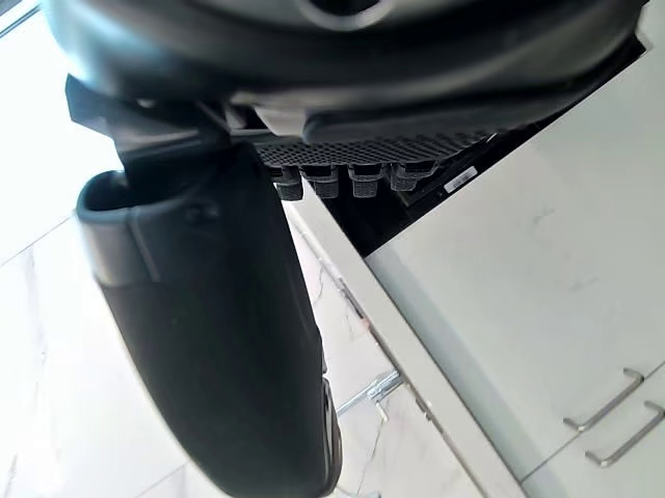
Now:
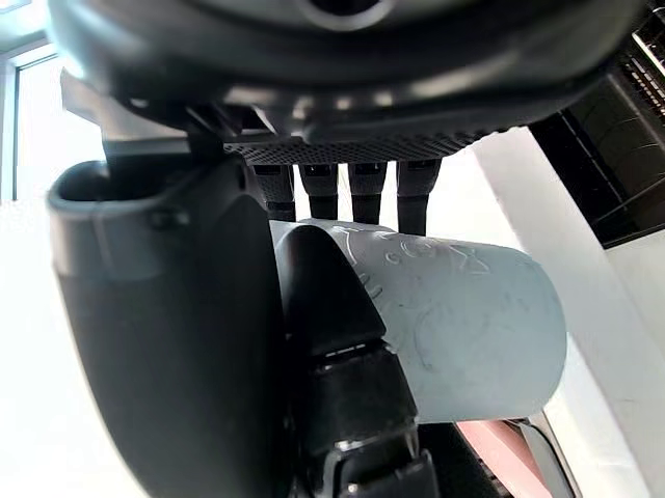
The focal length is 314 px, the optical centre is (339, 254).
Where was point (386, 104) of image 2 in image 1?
on the gripper
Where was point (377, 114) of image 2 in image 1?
on the gripper
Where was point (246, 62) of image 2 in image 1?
on the gripper
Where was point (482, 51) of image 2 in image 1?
on the gripper
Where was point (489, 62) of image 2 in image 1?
on the gripper
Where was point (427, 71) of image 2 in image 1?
on the gripper
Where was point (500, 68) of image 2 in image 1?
on the gripper
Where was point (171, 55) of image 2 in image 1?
on the gripper
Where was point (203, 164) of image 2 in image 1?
on the gripper
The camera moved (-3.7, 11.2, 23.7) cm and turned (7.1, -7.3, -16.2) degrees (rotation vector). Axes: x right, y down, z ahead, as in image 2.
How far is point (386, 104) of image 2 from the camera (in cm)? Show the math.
Match in image 1: it moves with the camera, so can't triangulate
Estimated depth ≈ 4.7 cm
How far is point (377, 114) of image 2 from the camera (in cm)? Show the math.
Match in image 1: it moves with the camera, so can't triangulate
Estimated depth ≈ 4.9 cm
